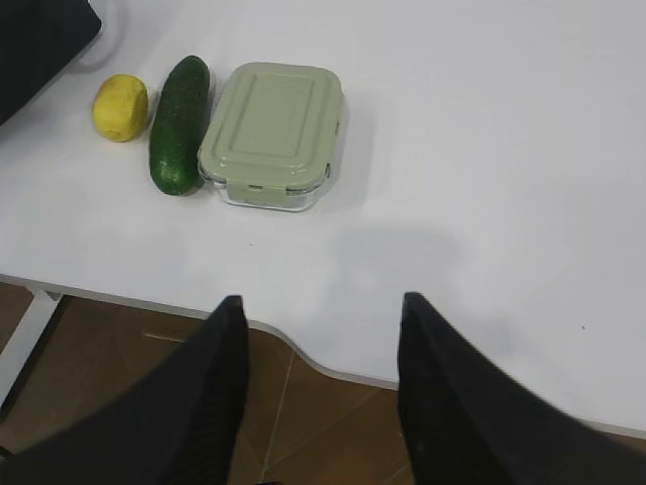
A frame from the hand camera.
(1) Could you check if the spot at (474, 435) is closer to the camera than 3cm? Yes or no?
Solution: No.
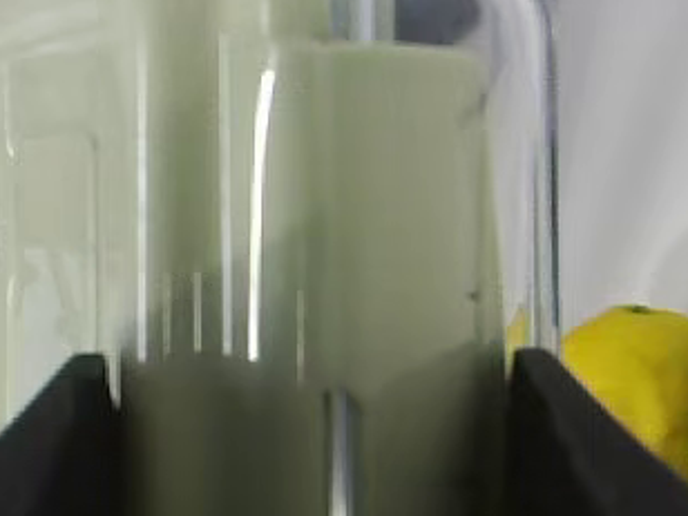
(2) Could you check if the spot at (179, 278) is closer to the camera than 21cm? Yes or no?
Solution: Yes.
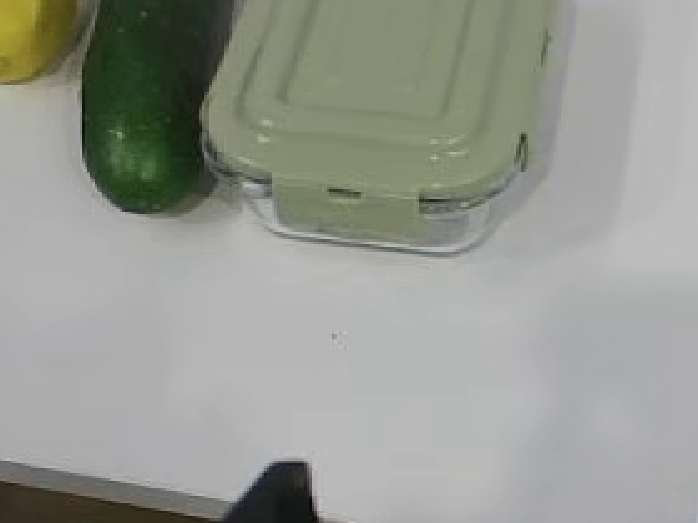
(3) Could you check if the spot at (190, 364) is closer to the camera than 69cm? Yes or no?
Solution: Yes.
